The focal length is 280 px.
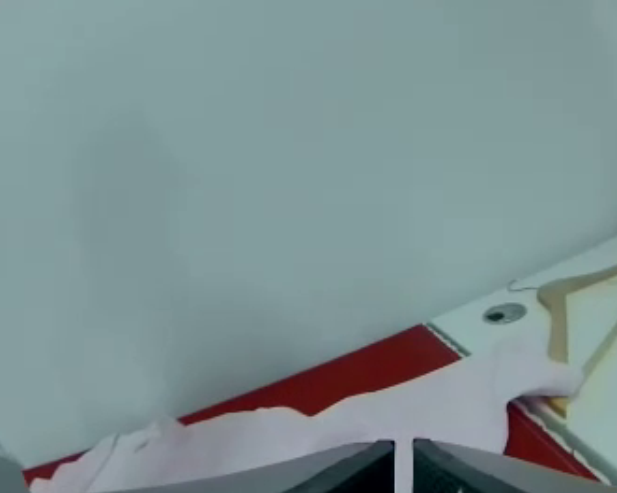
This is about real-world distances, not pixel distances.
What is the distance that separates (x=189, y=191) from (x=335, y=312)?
309mm

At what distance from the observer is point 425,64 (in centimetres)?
44.4

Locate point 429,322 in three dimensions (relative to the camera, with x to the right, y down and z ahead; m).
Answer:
(0.194, 0.121, 0.417)

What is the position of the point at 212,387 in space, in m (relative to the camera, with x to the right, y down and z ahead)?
(-0.184, 0.241, 0.474)

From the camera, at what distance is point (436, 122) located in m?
0.443

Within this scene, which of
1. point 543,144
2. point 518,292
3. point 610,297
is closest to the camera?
point 610,297

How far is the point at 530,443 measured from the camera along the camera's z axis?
126 millimetres

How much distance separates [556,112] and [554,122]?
0.024 metres

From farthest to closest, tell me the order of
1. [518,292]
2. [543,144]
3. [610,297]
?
1. [543,144]
2. [518,292]
3. [610,297]

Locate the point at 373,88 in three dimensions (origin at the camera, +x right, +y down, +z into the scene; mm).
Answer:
(93, -268, 451)

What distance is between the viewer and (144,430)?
43.8 cm

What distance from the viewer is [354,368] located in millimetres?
379

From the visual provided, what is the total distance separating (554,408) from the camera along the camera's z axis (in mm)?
140

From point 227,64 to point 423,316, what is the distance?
0.546 metres

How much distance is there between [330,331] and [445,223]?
0.270 m

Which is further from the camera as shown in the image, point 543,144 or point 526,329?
point 543,144

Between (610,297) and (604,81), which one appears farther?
(604,81)

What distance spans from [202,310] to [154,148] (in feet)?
0.925

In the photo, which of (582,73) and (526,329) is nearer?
(526,329)

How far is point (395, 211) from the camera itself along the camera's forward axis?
17.64 inches

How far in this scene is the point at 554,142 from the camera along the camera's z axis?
0.421 meters

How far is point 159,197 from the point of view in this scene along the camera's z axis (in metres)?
0.480

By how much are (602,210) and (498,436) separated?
60.7 cm
